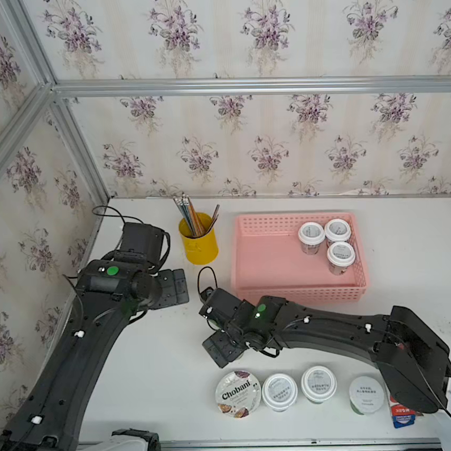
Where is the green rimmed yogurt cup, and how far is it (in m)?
(365, 395), 0.789 m
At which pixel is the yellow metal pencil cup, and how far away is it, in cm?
(201, 249), 101.3 cm
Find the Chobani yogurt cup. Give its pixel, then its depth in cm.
(238, 393), 79.9 cm
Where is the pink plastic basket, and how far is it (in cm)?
(268, 259), 109.4 cm
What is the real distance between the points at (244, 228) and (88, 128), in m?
0.513
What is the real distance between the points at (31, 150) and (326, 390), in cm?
85.9
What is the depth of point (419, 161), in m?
1.188
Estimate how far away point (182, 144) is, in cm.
111.9
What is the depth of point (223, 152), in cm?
114.6
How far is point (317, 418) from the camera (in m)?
0.810
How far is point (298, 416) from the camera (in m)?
0.820
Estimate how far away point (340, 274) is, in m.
1.034
